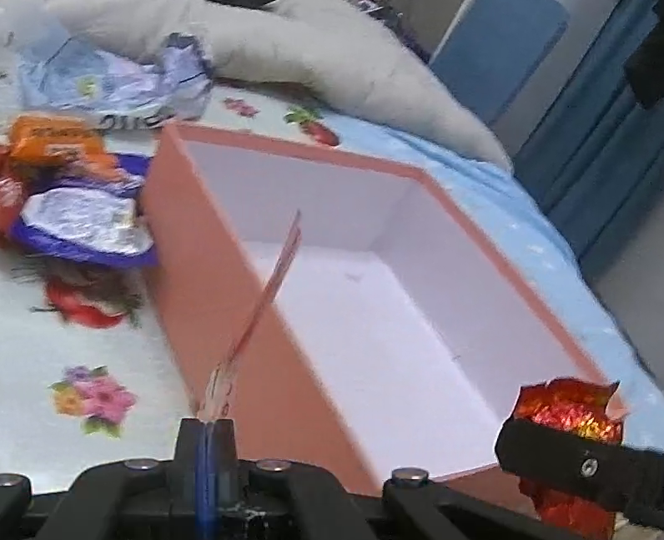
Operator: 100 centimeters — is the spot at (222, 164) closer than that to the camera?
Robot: Yep
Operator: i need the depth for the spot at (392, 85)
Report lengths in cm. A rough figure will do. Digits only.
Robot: 104
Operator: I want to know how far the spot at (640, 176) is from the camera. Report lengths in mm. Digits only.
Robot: 2253
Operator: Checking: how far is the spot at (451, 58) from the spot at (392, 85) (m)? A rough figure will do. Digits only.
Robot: 1.14
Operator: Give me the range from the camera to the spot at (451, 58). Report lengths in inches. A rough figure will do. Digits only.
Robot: 81
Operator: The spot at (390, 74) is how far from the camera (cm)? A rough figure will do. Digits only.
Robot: 105
